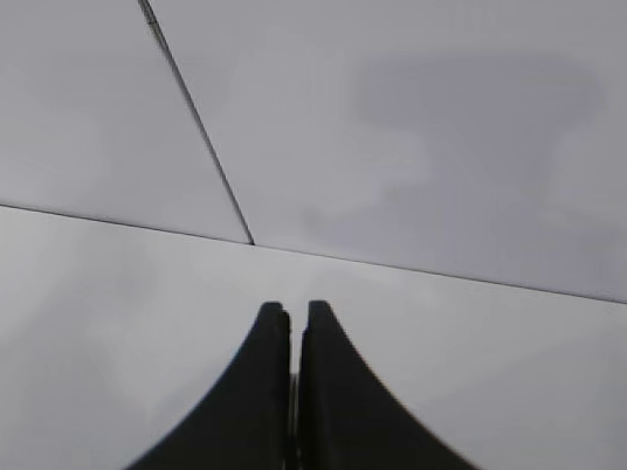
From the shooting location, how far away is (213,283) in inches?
14.79

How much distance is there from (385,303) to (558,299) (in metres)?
0.096

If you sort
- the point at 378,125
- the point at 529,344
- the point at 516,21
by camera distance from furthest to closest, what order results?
1. the point at 529,344
2. the point at 378,125
3. the point at 516,21

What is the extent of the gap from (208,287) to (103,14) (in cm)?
18.3

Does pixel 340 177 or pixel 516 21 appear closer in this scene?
pixel 516 21

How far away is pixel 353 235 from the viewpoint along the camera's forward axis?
344 millimetres

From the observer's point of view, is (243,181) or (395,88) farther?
(243,181)

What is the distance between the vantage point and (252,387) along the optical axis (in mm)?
85

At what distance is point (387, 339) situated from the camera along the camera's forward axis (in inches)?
13.16

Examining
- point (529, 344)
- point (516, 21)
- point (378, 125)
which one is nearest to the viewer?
point (516, 21)

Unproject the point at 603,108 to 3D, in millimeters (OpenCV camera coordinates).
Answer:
(108, -48, 218)

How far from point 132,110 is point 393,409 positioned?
0.861ft

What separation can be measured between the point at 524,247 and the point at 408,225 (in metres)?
0.061

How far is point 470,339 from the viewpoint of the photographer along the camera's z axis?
0.327 meters

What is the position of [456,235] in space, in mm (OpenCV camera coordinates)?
(78, 0, 315)

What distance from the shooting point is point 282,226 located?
358 mm

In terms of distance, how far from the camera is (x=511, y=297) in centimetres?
33.6

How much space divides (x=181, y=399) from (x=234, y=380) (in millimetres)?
265

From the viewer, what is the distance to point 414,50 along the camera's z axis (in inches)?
8.63

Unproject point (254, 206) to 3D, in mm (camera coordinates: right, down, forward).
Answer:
(-36, -18, 348)

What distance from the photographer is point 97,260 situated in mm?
402

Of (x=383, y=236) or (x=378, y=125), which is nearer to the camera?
(x=378, y=125)

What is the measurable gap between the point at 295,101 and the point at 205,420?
20.4 centimetres
